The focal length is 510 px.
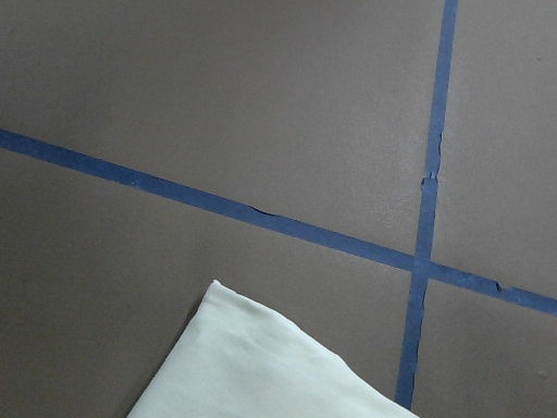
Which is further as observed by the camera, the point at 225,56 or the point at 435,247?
the point at 225,56

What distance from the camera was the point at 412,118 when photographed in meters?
0.33

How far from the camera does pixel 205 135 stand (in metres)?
0.29

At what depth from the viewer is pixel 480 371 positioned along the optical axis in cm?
27.2

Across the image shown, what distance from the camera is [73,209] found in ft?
0.86

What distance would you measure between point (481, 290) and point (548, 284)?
0.05 m

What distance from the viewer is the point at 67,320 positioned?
9.61 inches

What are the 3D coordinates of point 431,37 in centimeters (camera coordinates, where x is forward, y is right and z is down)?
(35.6, 10.9, -12.2)

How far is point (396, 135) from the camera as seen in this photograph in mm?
317

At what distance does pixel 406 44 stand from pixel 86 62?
210 millimetres

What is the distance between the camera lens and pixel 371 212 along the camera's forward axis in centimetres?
29.3

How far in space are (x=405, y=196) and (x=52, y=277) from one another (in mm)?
197

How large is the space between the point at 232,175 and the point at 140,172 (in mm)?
50

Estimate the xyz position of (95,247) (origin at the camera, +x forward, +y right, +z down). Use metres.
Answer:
(0.258, -0.093, 0.020)

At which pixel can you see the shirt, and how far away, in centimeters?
(267, 393), 24.6 centimeters

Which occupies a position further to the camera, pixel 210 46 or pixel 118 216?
pixel 210 46

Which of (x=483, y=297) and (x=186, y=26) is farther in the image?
(x=186, y=26)

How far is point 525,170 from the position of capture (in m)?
0.33
